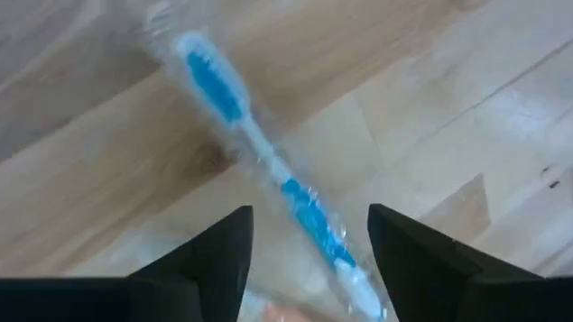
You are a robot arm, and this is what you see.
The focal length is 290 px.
Query: Estimate the camera's range to the point at (380, 44). [centimetres] Just the number.
Result: 11.9
Query: Say whether the blue toothbrush at (308, 213) sits closer to the lens than the point at (263, 114) does. Write 1 for yes and 0 for no.
Result: 0
Query: Is the point at (197, 201) out past 24 cm from the camera? Write 1 for yes and 0 for no.
Result: 0
Query: How far does the camera sit from the point at (198, 206) in centimetres? Just the number.
Result: 11.6
